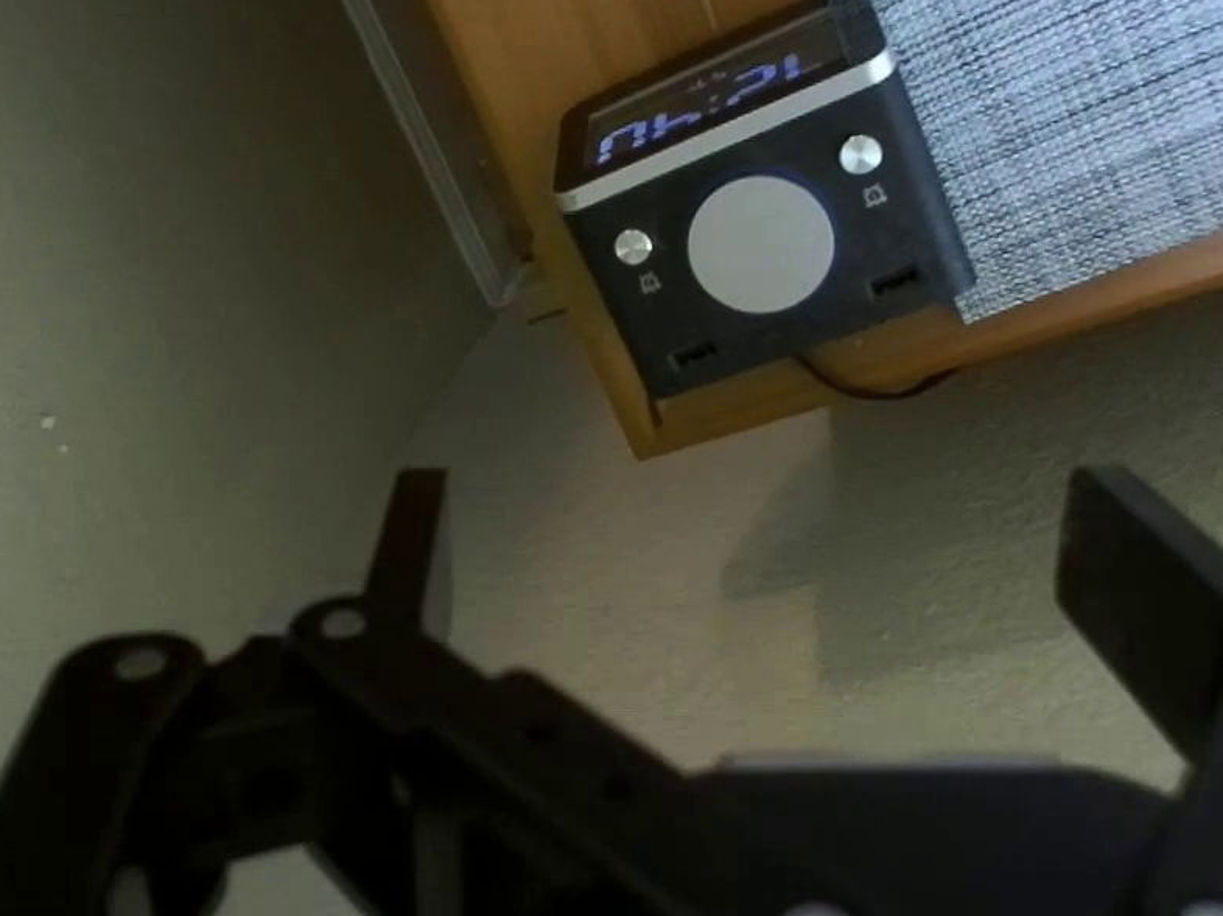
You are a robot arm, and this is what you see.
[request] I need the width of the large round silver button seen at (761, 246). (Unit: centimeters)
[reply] About 3.9cm
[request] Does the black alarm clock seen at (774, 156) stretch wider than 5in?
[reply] No
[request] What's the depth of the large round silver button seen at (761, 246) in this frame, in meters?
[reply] About 0.308m
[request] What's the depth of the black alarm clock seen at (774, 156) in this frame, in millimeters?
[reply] About 300mm
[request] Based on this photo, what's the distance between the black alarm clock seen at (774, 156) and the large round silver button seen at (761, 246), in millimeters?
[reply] About 24mm
